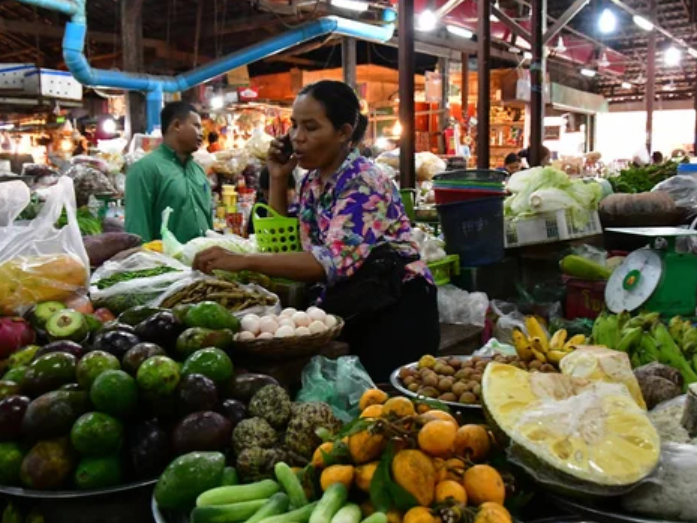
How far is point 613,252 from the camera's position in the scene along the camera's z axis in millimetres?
5766

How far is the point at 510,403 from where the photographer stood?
161cm

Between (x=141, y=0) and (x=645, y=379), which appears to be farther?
(x=141, y=0)

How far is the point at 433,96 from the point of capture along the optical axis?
42.5ft

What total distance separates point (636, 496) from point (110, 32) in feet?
49.3

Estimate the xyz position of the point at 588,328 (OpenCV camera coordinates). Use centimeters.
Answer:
(163, 46, 461)

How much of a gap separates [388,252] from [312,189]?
430 millimetres

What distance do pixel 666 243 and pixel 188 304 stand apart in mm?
3043

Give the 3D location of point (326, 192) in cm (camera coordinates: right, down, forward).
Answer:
(-9, -27, 264)

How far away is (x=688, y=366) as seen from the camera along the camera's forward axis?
2.56m

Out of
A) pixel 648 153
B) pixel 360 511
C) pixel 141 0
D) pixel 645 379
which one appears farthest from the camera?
pixel 648 153

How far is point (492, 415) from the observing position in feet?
5.14

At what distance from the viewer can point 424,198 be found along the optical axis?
257 inches

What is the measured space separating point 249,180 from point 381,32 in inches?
164

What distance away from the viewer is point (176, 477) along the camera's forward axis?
147 cm

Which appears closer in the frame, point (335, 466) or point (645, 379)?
point (335, 466)

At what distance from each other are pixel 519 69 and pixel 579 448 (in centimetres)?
1281

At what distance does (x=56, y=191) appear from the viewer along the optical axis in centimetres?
277

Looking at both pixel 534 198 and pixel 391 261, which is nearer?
pixel 391 261

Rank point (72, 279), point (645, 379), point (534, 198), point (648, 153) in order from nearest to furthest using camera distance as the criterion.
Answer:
point (645, 379) < point (72, 279) < point (534, 198) < point (648, 153)

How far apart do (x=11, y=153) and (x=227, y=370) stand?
15274mm

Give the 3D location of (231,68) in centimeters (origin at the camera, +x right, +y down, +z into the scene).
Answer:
(-175, -289, 1014)

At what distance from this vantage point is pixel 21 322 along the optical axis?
2.20m
